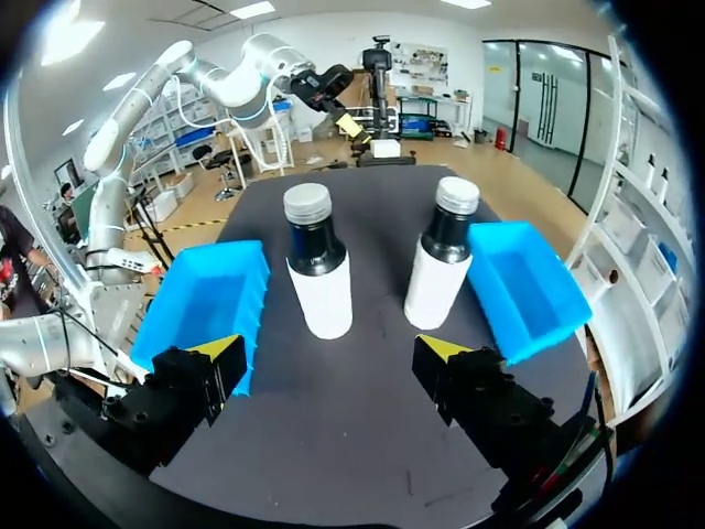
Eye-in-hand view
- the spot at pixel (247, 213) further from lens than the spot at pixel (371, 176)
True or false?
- false
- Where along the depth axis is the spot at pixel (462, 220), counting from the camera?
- approx. 189 millimeters
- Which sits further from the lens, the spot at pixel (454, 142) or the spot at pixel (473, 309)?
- the spot at pixel (454, 142)
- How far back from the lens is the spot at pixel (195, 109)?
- approx. 2793 millimeters
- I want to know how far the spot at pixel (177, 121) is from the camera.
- approx. 2856 millimeters
